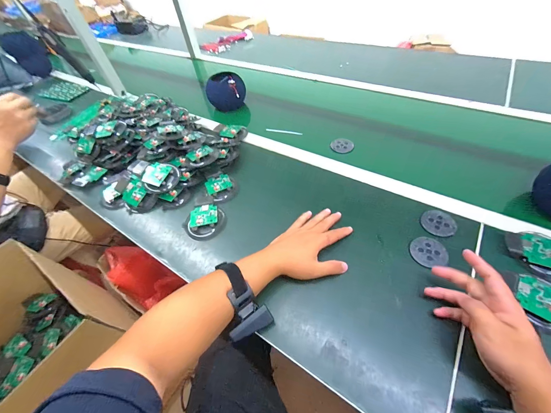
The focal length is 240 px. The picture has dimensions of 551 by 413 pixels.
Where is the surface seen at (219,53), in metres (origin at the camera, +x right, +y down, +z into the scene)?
(-0.293, -0.798, 1.238)

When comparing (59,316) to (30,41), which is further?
(30,41)

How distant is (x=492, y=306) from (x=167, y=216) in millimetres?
616

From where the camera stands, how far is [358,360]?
35.4 centimetres

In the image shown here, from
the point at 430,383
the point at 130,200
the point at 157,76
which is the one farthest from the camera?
the point at 157,76

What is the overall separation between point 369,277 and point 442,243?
6.31 inches

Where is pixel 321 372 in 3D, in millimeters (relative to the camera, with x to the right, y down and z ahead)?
(67, 242, 346)

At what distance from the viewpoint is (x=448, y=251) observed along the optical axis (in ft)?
1.446

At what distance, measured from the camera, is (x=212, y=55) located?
1.217 metres

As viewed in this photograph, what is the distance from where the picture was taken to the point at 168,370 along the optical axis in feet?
0.967

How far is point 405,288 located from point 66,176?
88.9 centimetres

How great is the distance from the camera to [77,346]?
0.466 m

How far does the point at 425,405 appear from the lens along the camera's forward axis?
31.8 cm

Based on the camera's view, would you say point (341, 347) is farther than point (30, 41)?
No

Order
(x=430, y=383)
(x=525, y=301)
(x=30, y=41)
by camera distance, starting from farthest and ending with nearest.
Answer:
(x=30, y=41) > (x=525, y=301) > (x=430, y=383)

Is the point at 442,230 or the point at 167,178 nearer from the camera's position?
the point at 442,230

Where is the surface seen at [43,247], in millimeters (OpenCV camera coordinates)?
(-788, 140, 806)

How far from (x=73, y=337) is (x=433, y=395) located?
622mm

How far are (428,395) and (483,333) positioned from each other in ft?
0.376

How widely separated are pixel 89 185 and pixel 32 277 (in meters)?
0.331

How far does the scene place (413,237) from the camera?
470mm

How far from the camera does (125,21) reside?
5.205ft

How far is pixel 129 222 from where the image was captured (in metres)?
0.570
